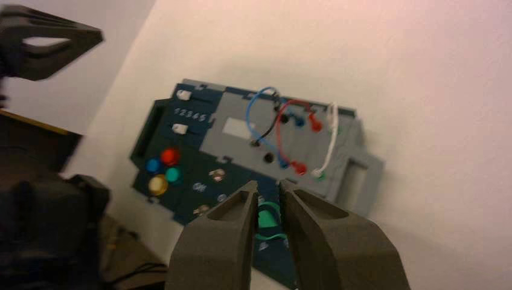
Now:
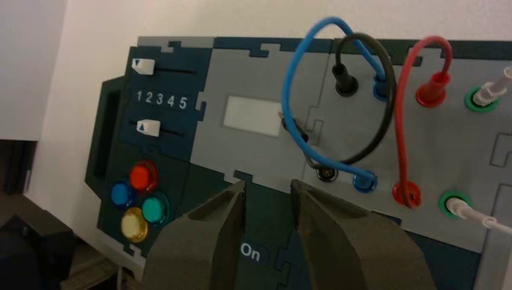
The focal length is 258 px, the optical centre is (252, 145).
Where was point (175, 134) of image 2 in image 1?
[193, 134]
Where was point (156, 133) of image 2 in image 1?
[184, 132]
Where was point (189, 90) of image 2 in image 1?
[206, 111]
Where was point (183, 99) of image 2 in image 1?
[204, 115]
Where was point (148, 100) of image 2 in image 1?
[181, 114]
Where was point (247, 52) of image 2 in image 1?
[241, 96]
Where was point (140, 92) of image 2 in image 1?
[178, 109]
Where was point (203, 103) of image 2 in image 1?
[214, 119]
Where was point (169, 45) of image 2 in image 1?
[201, 86]
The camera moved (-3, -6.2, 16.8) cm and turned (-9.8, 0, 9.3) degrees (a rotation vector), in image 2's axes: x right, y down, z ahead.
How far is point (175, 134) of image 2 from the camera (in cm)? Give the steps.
In image 1: (193, 134)
Lens distortion: small
Without the rotation = (193, 134) rotated by (9.8, 0, -9.3) degrees = (187, 99)
Disparity in y = 99 - 134 = -35 px
Pixels from centre = 99 - 145 = -46 px
Depth = (focal length × move down - pixels from centre × move ahead) / disparity = (258 × (-6.2) - (-46) × 16.8) / (-35) = (-1599.6 - (-772.8)) / (-35) = -826.8 / (-35) = 23.6 cm
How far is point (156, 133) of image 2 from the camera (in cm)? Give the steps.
In image 1: (184, 132)
Lens distortion: small
Without the rotation = (184, 132) rotated by (9.8, 0, -9.3) degrees = (178, 99)
Disparity in y = 99 - 133 = -34 px
Pixels from centre = 99 - 145 = -46 px
Depth = (focal length × move down - pixels from centre × move ahead) / disparity = (258 × (-6.2) - (-46) × 16.8) / (-34) = (-1599.6 - (-772.8)) / (-34) = -826.8 / (-34) = 24.3 cm
